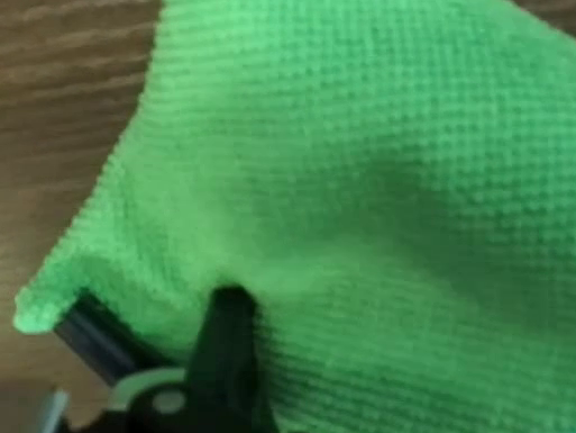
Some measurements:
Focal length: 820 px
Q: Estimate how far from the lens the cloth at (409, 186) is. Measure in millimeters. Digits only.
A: 125
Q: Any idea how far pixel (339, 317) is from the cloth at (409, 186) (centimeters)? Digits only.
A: 2.6
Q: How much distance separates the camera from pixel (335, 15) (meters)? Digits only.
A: 0.128
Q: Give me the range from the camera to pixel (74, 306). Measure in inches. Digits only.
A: 6.4
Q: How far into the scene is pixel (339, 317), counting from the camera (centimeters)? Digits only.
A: 13.6
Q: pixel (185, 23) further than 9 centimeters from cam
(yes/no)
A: yes
